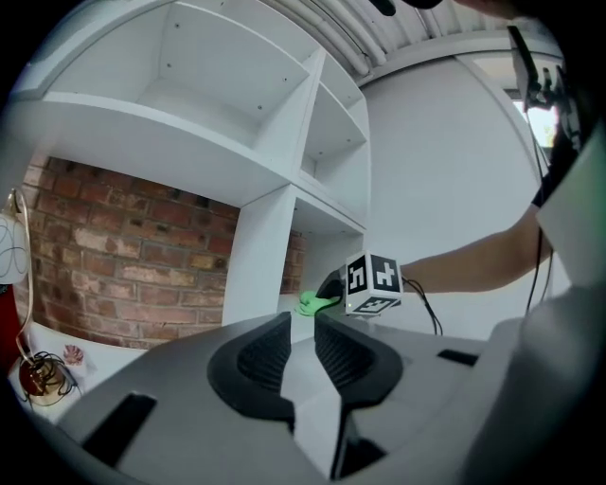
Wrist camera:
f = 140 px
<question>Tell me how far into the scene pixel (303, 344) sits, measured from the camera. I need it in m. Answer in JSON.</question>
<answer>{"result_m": 0.466}</answer>
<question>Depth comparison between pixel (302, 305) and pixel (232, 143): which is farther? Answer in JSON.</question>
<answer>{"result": "pixel (302, 305)"}</answer>
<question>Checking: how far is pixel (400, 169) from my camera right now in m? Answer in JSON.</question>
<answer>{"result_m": 0.649}</answer>
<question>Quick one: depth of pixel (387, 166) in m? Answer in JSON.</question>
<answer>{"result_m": 0.700}</answer>
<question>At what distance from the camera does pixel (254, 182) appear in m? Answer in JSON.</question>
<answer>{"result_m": 0.222}</answer>
